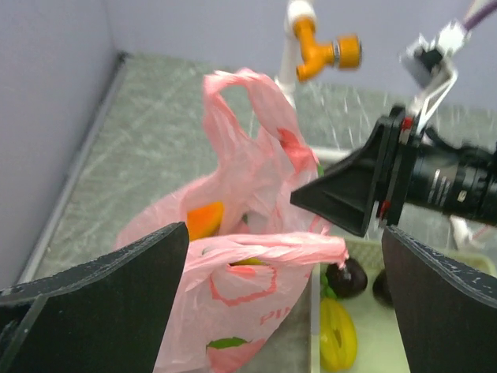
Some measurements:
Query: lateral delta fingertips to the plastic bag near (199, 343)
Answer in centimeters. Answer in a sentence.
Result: The arm's lateral step to align the jaws with the plastic bag near (199, 343) is 8.4 cm left.
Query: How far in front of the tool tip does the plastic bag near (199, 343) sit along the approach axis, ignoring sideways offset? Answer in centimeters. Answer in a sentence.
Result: Measured along the approach axis, the fingertips are short of the plastic bag near (199, 343) by 0.6 cm.
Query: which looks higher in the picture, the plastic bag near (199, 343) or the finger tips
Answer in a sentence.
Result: The finger tips are higher in the picture.
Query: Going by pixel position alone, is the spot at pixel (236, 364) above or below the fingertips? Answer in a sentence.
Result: The spot at pixel (236, 364) appears below the fingertips in the picture.
